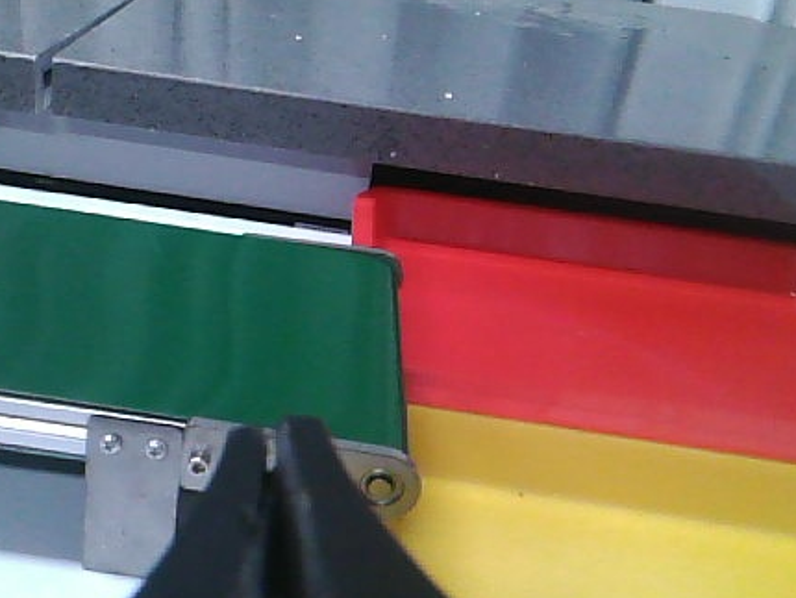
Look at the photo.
the yellow tray @ (643, 561) forward distance from tips along the gripper's pointing direction (centimeters):
20
the green belt @ (15, 297) offset from fingertips along pointing direction (centimeters):
24
the yellow tray @ (643, 561) side relative to gripper (left/right):
right
L/R offset from the gripper to the green belt @ (15, 297) (centimeters; count right as positive):
-11
